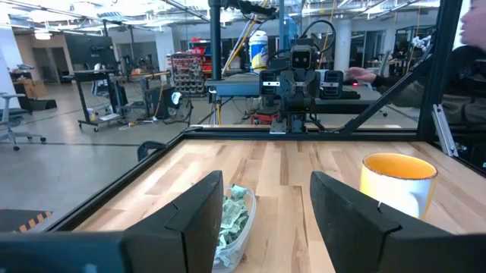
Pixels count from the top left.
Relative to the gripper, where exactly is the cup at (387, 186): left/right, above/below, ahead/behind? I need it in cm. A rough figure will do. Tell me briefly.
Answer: Should be 15 centimetres right, 9 centimetres down and 14 centimetres forward.
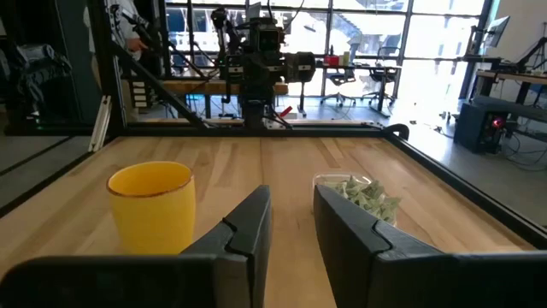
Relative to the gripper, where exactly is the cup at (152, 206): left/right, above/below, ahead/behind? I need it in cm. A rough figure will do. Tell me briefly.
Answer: Should be 12 centimetres left, 9 centimetres down and 13 centimetres forward.
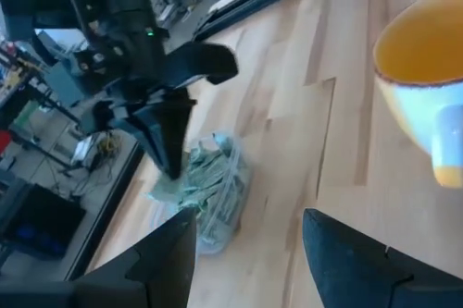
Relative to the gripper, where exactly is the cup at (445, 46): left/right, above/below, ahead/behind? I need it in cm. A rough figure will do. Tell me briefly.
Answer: Should be 14 centimetres right, 6 centimetres up and 12 centimetres forward.
